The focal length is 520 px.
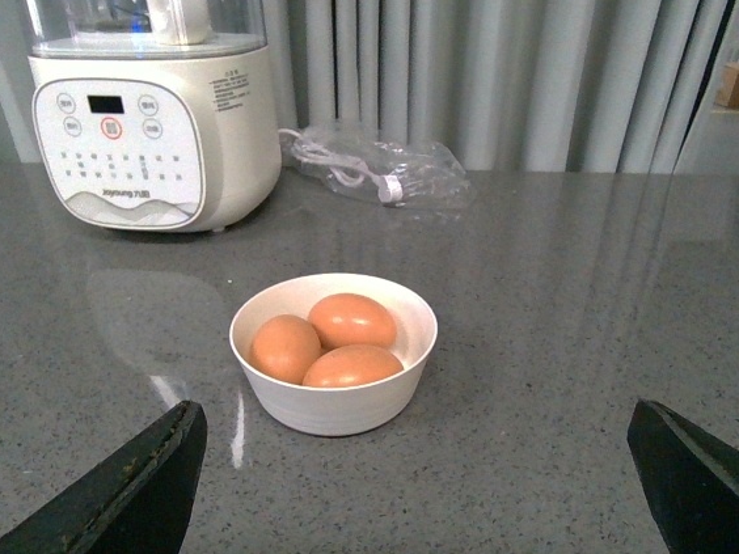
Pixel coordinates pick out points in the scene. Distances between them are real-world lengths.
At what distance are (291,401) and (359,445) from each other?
47 millimetres

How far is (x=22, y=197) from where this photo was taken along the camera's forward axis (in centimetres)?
62.0

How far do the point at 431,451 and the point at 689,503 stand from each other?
0.665ft

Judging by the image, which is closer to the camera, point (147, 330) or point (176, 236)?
point (147, 330)

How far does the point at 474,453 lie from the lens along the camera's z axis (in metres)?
0.275

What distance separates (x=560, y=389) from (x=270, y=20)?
0.545 meters

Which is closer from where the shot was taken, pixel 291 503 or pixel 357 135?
pixel 291 503

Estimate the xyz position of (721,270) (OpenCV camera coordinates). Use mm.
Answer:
(317, -6, 469)

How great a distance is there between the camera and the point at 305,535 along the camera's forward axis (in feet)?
0.761

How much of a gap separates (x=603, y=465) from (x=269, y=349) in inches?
7.48

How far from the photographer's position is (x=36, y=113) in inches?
17.75

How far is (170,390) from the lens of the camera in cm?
31.6

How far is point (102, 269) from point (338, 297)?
24.8 centimetres

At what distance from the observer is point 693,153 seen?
0.704m

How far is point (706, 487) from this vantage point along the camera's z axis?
0.079 m

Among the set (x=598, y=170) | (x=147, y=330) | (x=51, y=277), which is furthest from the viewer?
(x=598, y=170)

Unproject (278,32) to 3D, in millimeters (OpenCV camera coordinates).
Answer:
(-111, -298, 643)

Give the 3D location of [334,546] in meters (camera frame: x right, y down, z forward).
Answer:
(-0.015, 0.121, 0.227)

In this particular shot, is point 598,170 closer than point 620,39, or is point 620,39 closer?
point 620,39

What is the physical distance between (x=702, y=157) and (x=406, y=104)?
0.412m

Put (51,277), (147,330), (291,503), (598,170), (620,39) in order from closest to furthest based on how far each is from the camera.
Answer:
(291,503) → (147,330) → (51,277) → (620,39) → (598,170)

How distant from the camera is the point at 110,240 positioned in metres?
0.511

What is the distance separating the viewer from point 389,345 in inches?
12.74
